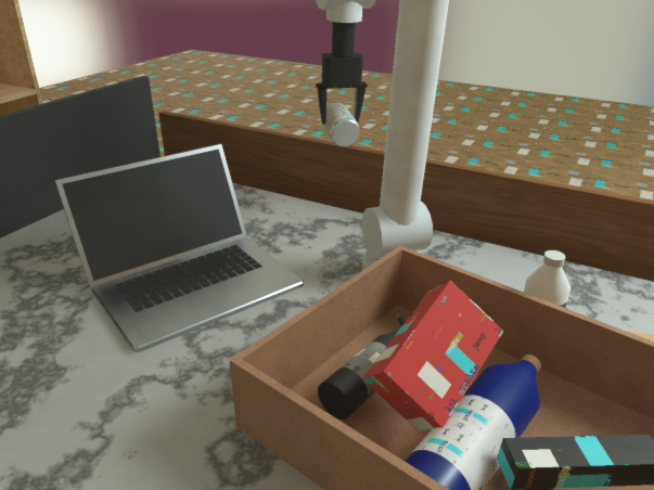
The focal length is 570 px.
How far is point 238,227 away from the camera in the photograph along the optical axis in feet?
4.112

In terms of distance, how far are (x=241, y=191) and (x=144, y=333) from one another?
0.621 m

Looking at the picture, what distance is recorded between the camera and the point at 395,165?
3.275 feet

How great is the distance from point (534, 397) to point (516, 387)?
3.1 cm

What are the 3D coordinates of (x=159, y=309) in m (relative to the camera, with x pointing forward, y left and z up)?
(1.025, 0.300, -0.115)

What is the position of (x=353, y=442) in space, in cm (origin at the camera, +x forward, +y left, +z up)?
(63.2, -2.9, -21.9)

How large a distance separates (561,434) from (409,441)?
8.37 inches

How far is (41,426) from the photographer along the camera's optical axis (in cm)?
80.2

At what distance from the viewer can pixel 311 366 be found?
887 mm

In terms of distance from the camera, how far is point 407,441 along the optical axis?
77.4cm

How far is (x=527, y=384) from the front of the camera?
2.486ft

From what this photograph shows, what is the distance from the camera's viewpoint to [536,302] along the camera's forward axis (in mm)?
862

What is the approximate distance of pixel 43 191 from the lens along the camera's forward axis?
134.7 centimetres

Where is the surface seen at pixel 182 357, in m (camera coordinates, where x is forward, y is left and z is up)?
(0.931, 0.236, -0.183)

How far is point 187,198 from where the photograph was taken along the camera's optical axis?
46.84 inches
